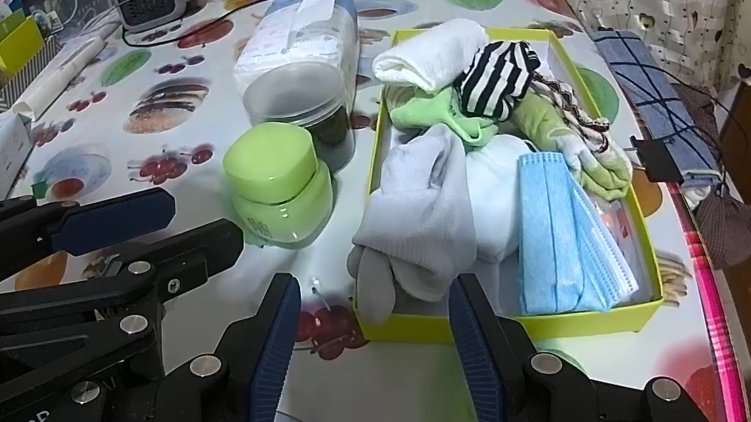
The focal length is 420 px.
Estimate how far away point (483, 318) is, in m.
0.095
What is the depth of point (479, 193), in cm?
21.1
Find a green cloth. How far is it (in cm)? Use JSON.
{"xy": [434, 114], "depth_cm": 22.2}
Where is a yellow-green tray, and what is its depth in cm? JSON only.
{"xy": [577, 324], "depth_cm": 17.0}
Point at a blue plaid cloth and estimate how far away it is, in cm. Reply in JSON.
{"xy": [652, 91], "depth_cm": 59.0}
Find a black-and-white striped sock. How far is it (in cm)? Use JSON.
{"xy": [496, 83], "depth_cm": 23.2}
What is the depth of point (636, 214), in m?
0.192
